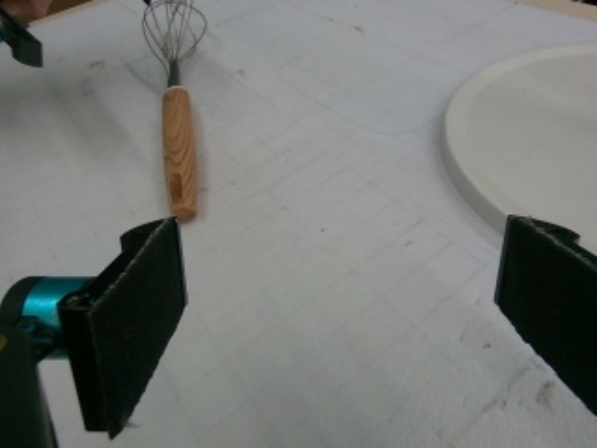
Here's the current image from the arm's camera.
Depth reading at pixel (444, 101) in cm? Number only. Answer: 27.7
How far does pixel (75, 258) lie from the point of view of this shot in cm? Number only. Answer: 22.2
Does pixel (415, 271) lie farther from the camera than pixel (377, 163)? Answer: no
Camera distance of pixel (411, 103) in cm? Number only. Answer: 28.0
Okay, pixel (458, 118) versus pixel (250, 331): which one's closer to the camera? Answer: pixel (250, 331)
